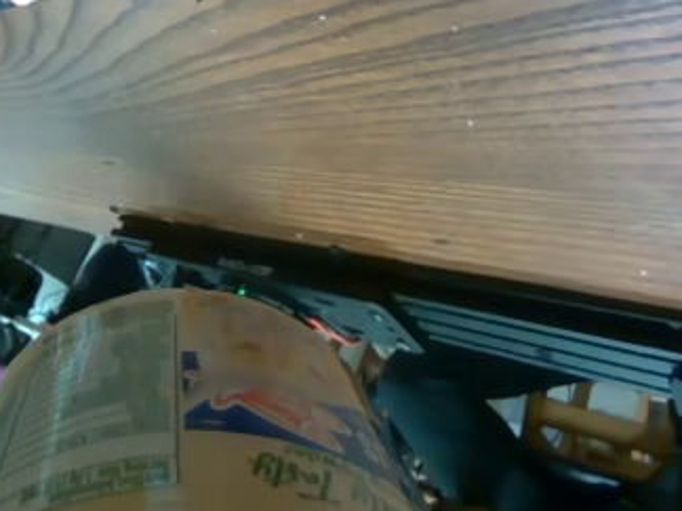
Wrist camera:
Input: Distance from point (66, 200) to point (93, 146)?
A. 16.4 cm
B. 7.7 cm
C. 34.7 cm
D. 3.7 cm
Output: A. 16.4 cm
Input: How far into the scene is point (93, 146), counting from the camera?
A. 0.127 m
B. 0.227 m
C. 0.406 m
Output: C. 0.406 m
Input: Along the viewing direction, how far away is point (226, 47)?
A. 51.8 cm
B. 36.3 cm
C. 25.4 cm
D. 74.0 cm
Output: C. 25.4 cm
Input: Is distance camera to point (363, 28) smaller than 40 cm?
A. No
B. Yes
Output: B. Yes
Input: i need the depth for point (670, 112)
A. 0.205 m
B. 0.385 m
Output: A. 0.205 m
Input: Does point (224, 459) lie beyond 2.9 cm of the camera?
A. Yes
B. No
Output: A. Yes
